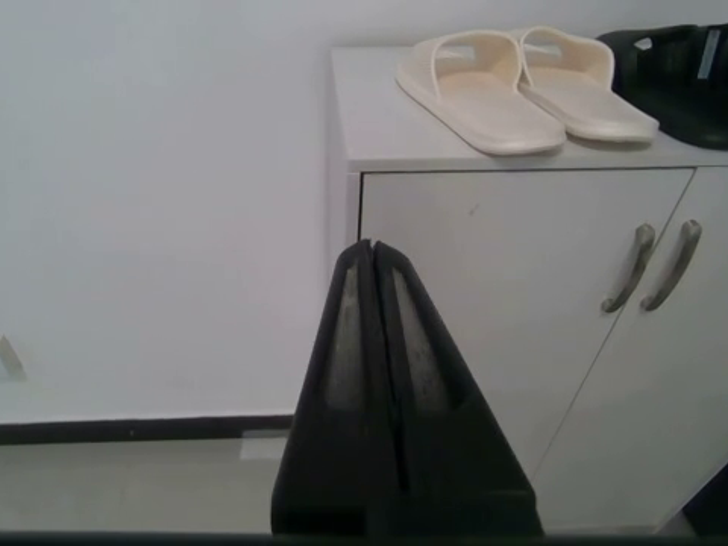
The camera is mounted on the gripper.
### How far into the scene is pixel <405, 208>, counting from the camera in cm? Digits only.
33.5

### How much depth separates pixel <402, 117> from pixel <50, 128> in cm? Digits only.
15.6

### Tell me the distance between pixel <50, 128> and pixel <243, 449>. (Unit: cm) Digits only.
61.8

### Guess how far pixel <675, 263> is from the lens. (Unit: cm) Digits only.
40.5

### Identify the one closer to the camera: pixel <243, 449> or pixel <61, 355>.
pixel <61, 355>

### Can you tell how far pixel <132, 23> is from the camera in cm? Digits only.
47.4

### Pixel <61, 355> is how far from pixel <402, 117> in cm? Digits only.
66.4

